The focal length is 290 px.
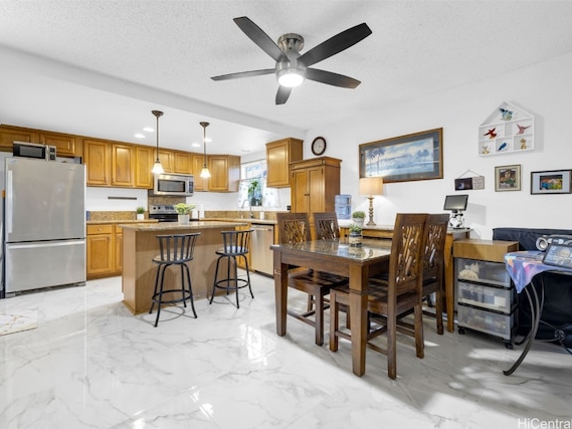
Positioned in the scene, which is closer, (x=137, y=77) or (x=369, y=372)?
(x=369, y=372)

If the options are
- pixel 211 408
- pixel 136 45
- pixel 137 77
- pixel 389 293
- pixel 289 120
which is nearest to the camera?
pixel 211 408

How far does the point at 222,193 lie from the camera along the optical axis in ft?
21.1

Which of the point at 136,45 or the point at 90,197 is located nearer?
the point at 136,45

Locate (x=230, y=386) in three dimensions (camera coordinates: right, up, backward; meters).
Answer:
(-0.34, -1.06, -1.78)

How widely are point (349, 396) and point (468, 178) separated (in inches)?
99.1

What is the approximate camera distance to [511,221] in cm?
282

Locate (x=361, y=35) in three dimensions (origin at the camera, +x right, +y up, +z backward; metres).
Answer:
(0.46, 1.09, -1.78)

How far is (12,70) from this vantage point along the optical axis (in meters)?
2.38

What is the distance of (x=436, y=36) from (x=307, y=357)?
8.59ft

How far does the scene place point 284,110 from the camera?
384 cm

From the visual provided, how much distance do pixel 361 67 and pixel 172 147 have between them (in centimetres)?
383

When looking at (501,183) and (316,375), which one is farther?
(501,183)

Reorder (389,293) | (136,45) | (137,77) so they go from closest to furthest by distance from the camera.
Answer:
1. (389,293)
2. (136,45)
3. (137,77)

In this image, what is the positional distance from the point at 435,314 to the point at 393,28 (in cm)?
237

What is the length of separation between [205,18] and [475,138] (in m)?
2.77

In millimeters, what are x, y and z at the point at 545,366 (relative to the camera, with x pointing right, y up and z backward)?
(1784, -1046, -2050)

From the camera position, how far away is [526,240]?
2.61 metres

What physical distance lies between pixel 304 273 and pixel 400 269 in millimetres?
903

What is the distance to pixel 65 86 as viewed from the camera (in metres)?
2.70

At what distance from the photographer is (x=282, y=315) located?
247 cm

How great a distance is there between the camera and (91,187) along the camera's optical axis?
15.6ft

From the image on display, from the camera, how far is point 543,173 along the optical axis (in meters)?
2.64
